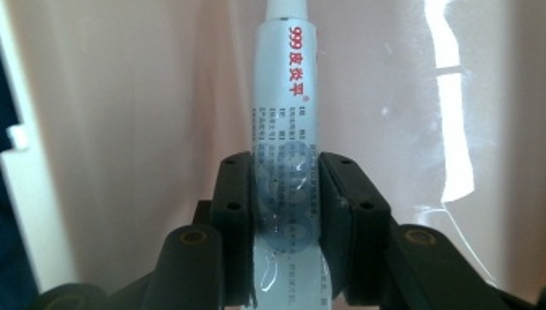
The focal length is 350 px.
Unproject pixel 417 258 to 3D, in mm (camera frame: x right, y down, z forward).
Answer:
(26, 19, 65)

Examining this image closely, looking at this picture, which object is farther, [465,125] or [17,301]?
[17,301]

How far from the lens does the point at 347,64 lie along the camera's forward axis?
17.3 cm

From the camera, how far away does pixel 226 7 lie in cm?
17.4

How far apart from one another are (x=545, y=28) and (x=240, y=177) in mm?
149

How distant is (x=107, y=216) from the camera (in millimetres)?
83

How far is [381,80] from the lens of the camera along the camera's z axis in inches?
6.76

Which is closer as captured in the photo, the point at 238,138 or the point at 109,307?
the point at 109,307

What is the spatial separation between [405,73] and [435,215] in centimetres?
7.2

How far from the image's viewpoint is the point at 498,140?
168 mm

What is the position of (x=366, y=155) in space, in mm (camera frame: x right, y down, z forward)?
(47, 0, 181)

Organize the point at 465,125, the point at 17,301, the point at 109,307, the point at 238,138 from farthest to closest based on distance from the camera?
the point at 17,301, the point at 238,138, the point at 465,125, the point at 109,307

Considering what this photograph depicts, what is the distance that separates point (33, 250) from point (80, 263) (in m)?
0.015

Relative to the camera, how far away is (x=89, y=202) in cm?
7.7

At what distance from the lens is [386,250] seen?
0.075 metres

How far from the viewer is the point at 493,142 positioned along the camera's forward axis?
0.552ft

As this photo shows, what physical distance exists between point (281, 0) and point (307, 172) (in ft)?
0.158

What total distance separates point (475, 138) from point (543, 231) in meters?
0.056

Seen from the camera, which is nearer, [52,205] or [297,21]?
[52,205]

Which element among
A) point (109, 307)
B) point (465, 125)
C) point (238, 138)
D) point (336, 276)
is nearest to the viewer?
point (109, 307)

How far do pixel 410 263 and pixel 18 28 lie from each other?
0.081m

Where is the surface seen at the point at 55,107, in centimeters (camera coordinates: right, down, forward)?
(-4.3, -0.9, 6.8)

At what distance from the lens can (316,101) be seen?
0.099 meters
